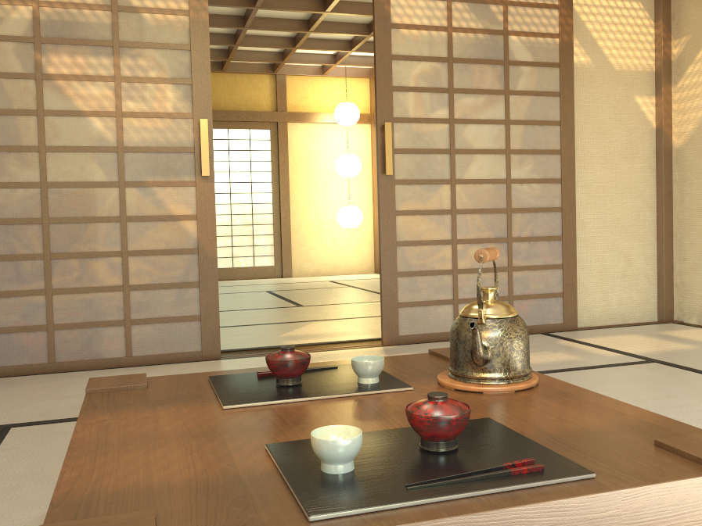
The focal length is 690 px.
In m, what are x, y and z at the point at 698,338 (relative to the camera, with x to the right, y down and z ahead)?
(1.98, 0.43, 3.96)

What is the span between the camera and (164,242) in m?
3.68

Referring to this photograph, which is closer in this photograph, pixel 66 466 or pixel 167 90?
pixel 66 466

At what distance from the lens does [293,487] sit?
0.92 metres

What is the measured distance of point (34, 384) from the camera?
3.25m

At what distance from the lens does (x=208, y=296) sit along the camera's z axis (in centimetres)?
375

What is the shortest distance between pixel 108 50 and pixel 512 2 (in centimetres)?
238

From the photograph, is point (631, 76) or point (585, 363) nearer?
point (585, 363)

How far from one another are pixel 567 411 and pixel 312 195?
29.3ft

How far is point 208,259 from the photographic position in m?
3.74

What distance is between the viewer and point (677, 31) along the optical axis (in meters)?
4.59

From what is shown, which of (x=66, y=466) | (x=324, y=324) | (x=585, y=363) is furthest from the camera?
(x=324, y=324)

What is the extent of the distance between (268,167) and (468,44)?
603cm

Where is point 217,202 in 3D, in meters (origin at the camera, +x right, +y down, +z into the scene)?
(-1.87, -0.84, 9.68)

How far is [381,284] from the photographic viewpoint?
4033 millimetres

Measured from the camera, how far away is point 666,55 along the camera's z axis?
15.1 feet

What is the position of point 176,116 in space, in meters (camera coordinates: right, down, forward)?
(-0.92, -0.77, 3.66)

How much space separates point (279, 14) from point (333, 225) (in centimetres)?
346

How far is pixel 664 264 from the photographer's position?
4664 mm

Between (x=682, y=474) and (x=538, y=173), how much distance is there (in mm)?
3552

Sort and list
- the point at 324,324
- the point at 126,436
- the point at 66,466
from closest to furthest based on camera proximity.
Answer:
the point at 66,466, the point at 126,436, the point at 324,324

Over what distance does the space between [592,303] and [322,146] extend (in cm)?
617

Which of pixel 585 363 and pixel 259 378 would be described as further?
pixel 585 363
